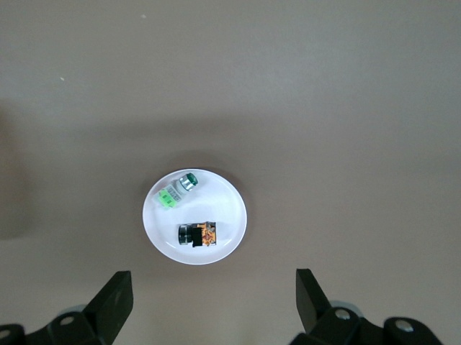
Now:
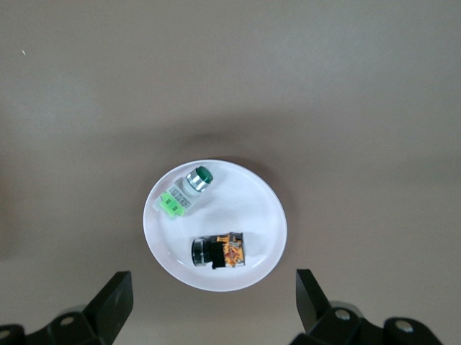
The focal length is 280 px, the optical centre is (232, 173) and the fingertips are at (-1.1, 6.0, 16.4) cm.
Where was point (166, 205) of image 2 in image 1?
[163, 199]
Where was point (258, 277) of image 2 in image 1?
[225, 255]
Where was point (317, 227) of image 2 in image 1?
[268, 221]
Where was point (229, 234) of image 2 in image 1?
[206, 223]
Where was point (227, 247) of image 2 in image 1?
[204, 231]
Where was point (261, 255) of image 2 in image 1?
[227, 239]
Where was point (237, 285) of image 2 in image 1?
[209, 260]
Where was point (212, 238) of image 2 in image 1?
[193, 225]
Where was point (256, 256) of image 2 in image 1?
[224, 239]
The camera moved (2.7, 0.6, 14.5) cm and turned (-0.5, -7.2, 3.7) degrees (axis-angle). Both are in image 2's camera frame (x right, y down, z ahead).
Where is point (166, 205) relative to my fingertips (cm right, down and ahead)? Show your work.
Same point in image 1: (163, 199)
Lens distortion: small
Corrected for the turn = (163, 199) rotated by (0.5, 7.2, -3.7) degrees = (201, 199)
Disparity in x = 201 - 166 = 35 px
Pixels from centre = 201 - 232 = -31 px
Depth = (focal length * move right - pixels from centre * move ahead) / disparity = (280 * 2.7 - (-31) * 14.5) / 35 = (756 - (-449.5)) / 35 = 1205.5 / 35 = 34.4 cm
Right of the camera = (x - centre x) * depth / focal length = (166 - 232) * 34.4 / 280 = -8.1 cm
Down from the camera = (y - centre y) * depth / focal length = (205 - 173) * 34.4 / 280 = 3.9 cm
Offset = (right, down, depth) - fingertips = (-8.1, 3.9, 34.4) - (-1.1, 6.0, 16.4) = (-7.0, -2.1, 18.0) cm
Would closing now pinch that exact spot? no
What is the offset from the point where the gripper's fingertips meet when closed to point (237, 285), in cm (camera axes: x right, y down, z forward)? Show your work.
Same point in image 1: (209, 260)
Lens distortion: small
Corrected for the turn = (209, 260) rotated by (0.5, 7.2, -3.7) degrees = (250, 257)
Disparity in y = 257 - 285 = -28 px
Pixels from centre = 257 - 173 = 84 px
Depth = (focal length * move down - pixels from centre * move ahead) / disparity = (280 * 0.6 - 84 * 14.5) / (-28) = (168 - 1218) / (-28) = -1050 / (-28) = 37.5 cm
Right of the camera ≈ 0.7 cm
Down from the camera ≈ 15.2 cm
Offset = (right, down, depth) - fingertips = (0.7, 15.2, 37.5) - (-1.1, 6.0, 16.4) = (1.8, 9.2, 21.1) cm
Would closing now pinch that exact spot? no
